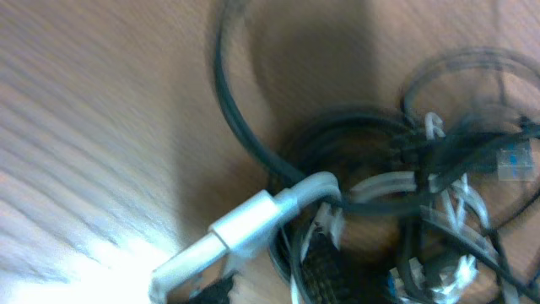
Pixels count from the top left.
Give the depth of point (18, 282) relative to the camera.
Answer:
That's 111 millimeters.
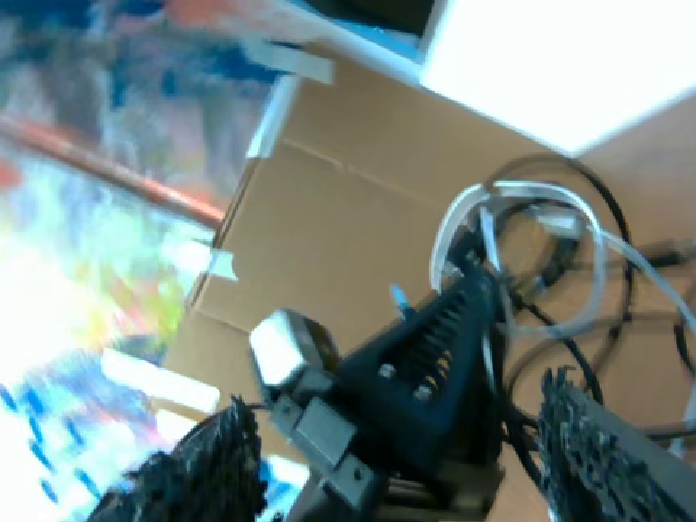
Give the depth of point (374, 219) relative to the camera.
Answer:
That's 955 millimeters.
